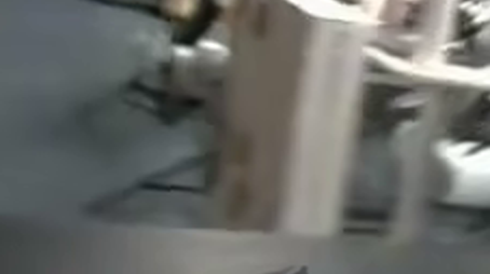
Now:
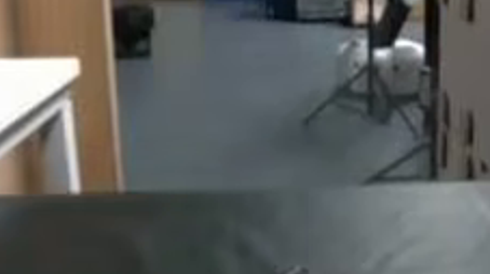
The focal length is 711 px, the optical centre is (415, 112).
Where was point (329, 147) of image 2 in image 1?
[103, 144]
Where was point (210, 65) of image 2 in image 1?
out of view
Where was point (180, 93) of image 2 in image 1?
out of view
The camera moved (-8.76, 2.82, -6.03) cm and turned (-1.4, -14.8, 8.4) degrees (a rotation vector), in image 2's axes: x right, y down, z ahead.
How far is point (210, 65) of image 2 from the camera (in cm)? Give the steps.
Same point in image 1: out of view, so can't triangulate
Depth by eye ≈ 474.5 cm
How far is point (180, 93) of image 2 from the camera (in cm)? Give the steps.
Same point in image 1: out of view, so can't triangulate
Depth by eye ≈ 408.9 cm
